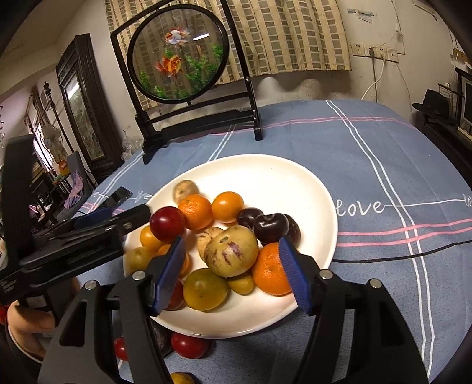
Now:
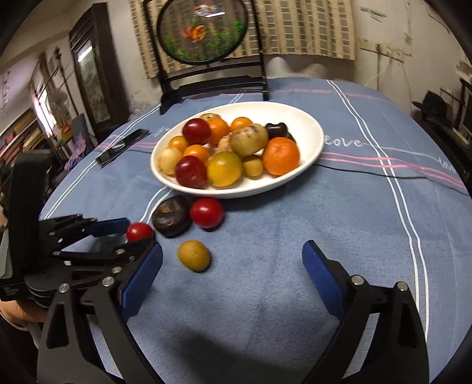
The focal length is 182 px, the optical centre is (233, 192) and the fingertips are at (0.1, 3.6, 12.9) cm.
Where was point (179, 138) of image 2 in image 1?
[150, 232]
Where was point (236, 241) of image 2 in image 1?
[224, 373]
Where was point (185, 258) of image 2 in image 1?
out of view
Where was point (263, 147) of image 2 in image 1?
[252, 264]
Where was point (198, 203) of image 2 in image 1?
[177, 337]
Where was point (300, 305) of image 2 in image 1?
out of view
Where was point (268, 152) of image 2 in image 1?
[258, 271]
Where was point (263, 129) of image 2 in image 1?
[250, 240]
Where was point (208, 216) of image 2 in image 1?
[190, 350]
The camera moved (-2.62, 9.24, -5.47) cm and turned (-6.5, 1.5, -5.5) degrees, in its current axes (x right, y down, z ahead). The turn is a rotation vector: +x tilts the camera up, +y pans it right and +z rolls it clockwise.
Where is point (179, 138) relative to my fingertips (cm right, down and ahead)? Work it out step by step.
Match in image 1: (150, 232)
Lens distortion: too large to triangulate
Depth: about 25.2 cm
Right of the camera: about -8.0 cm
Down from the camera: about -7.9 cm
Offset = (right, down, depth) - fingertips = (-8.0, -7.9, 25.2) - (0.1, 3.6, 12.9) = (-8.1, -11.5, 12.3) cm
Between the fingers? no
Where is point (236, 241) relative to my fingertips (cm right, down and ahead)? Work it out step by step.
Match in image 1: (224, 373)
Lens distortion: too large to triangulate
Depth: about 16.4 cm
Right of the camera = (x - centre x) * depth / focal length = (236 - 233) * 16.4 / 182 = 0.3 cm
Down from the camera = (y - centre y) * depth / focal length = (241 - 192) * 16.4 / 182 = 4.4 cm
Offset = (right, down, depth) - fingertips = (0.3, 4.4, 16.4) - (0.1, 3.6, 12.9) = (0.2, 0.8, 3.5) cm
Between the fingers? no
